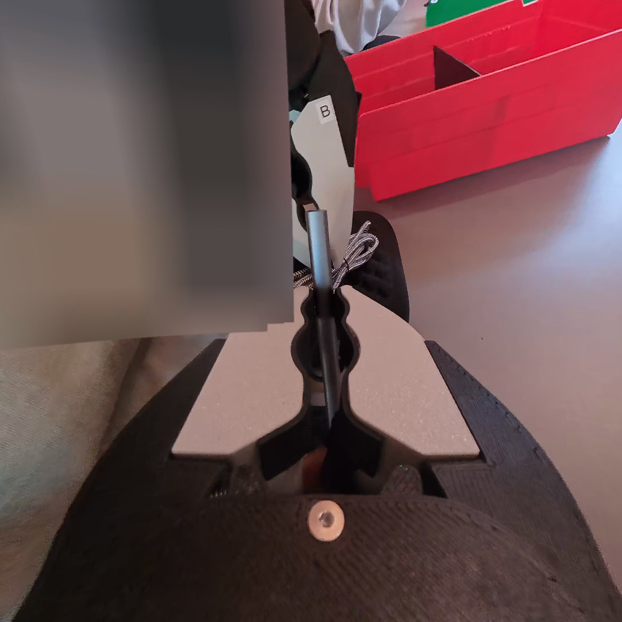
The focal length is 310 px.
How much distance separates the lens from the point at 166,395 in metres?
0.078

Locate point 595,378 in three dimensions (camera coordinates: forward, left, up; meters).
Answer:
(0.184, -0.180, -0.043)

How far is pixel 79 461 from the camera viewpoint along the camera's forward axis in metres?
0.190

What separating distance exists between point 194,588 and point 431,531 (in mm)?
36

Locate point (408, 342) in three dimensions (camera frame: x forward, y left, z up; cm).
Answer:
(9.3, -3.1, -0.9)

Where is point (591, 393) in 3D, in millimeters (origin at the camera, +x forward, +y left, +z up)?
(180, -174, -51)

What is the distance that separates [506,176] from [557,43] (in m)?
0.210

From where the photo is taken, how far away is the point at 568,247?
0.817 ft

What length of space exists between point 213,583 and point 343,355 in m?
0.072

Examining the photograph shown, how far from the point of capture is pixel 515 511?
5.3 cm

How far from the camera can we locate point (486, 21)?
0.385 metres

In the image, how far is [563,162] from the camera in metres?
0.314

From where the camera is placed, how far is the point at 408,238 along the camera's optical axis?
31.3cm

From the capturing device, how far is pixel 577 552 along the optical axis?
0.157ft

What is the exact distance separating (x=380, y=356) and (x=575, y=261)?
0.831ft

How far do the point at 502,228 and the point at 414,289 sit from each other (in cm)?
10.9

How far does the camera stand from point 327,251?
0.128 metres

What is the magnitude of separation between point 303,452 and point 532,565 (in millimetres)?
48
